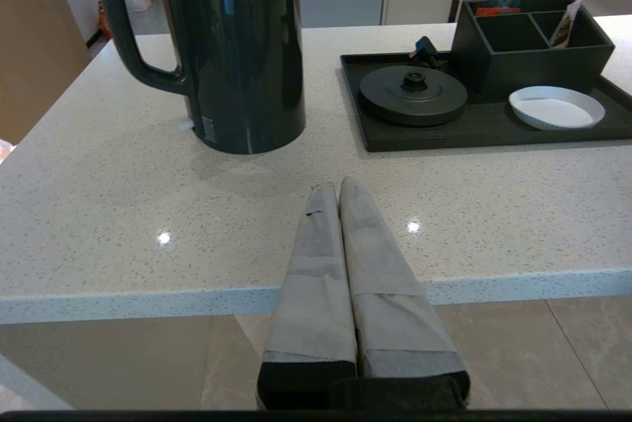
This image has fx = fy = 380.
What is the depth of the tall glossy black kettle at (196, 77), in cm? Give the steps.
True size: about 16.5 cm
Edge pixels: (135, 77), (302, 77)
Size in pixels = 302 - 135 = 167 px
Depth = focal length * true size / size in pixels = 380 * 16.5 / 167 = 37.5 cm
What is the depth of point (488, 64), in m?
0.478
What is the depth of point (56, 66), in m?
1.954
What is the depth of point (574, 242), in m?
0.339
